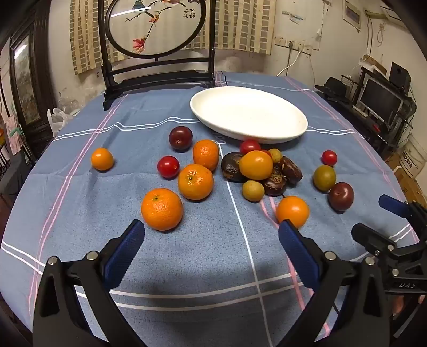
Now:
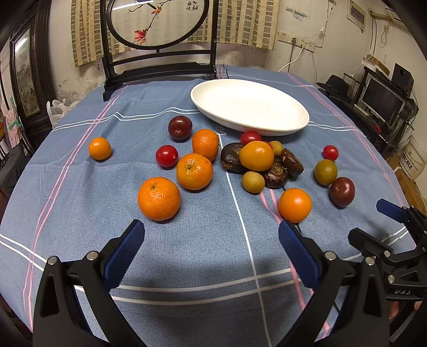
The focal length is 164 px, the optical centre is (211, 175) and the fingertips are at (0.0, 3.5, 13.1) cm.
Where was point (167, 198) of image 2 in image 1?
[170, 209]
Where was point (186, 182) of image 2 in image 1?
[187, 192]
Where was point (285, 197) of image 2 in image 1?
[285, 205]
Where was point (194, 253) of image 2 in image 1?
[197, 261]
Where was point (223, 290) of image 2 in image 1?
[226, 295]
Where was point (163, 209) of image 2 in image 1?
[166, 219]
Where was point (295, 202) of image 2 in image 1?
[294, 209]
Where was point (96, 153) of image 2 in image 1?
[98, 164]
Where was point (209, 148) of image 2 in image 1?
[209, 158]
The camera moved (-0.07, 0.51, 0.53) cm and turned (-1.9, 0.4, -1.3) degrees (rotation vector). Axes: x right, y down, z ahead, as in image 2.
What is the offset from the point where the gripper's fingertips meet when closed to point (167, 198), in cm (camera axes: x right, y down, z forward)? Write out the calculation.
Match in image 1: (170, 209)
Lens distortion: small
Corrected for the turn = (170, 209) rotated by (1.9, -0.4, 1.3) degrees = (168, 202)
Shift in y = 202 − 198 = 4 px, too small to triangulate
Depth ≈ 15.0 cm
Right of the camera = (x − centre x) × depth ÷ focal length = (167 − 211) × 15.0 ÷ 164 = -4.0 cm
Down from the camera = (y − centre y) × depth ÷ focal length = (198 − 175) × 15.0 ÷ 164 = 2.1 cm
From the fingertips = (right, down, depth) − fingertips = (-4.0, 2.1, 15.0) − (0.0, 3.5, 13.1) = (-4.0, -1.4, 1.9) cm
If I closed now, would that point be between the fingertips? no
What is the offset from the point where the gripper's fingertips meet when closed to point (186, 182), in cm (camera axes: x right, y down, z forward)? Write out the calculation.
Match in image 1: (187, 192)
Lens distortion: small
Corrected for the turn = (187, 192) rotated by (1.9, -0.4, 1.3) degrees = (186, 186)
Shift in y = 186 − 182 = 4 px, too small to triangulate
Depth ≈ 18.0 cm
Right of the camera = (x − centre x) × depth ÷ focal length = (186 − 211) × 18.0 ÷ 164 = -2.7 cm
Down from the camera = (y − centre y) × depth ÷ focal length = (182 − 175) × 18.0 ÷ 164 = 0.8 cm
From the fingertips = (right, down, depth) − fingertips = (-2.7, 0.8, 18.0) − (0.0, 3.5, 13.1) = (-2.7, -2.7, 4.9) cm
If I closed now, would that point be between the fingertips? no
